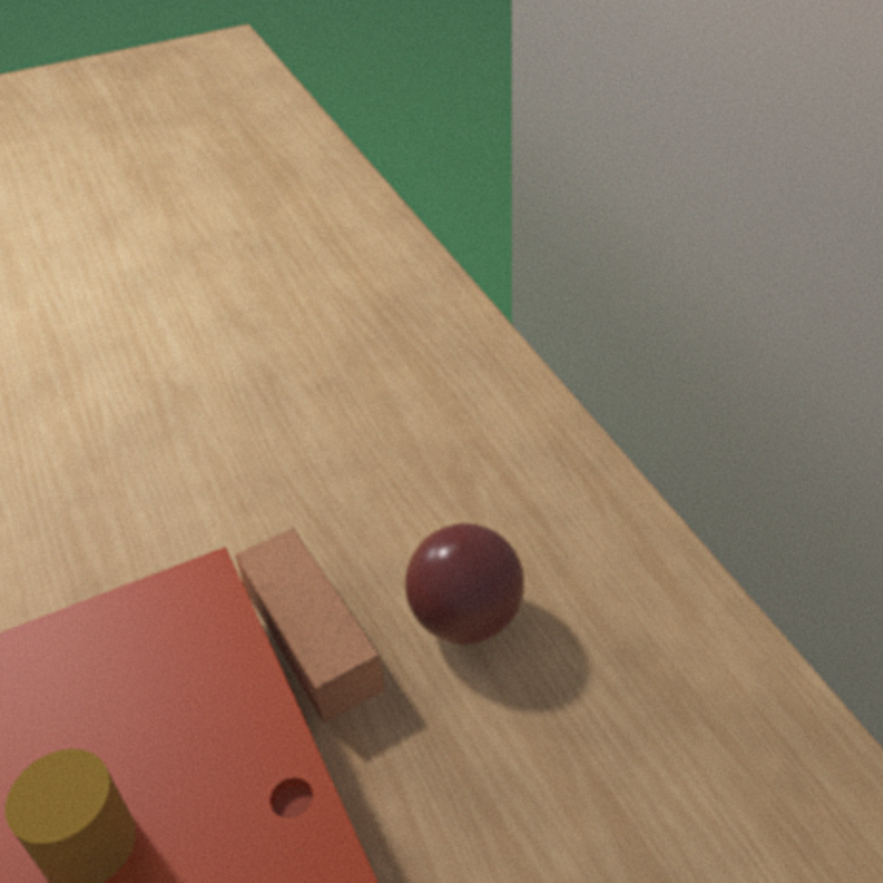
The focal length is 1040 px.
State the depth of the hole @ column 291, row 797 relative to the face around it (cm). 0.8
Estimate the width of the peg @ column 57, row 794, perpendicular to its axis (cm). 4.0
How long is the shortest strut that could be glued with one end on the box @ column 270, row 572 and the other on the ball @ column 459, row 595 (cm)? 2.9
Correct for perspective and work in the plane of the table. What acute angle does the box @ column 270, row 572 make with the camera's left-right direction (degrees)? 59
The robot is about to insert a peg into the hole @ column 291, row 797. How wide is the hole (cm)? 1.9
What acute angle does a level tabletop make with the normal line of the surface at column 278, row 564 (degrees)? 90
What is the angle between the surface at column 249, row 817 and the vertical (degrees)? 90
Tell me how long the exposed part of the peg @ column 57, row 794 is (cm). 4.3
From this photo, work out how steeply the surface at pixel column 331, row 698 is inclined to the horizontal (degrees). 90
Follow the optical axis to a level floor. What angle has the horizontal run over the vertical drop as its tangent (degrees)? 46
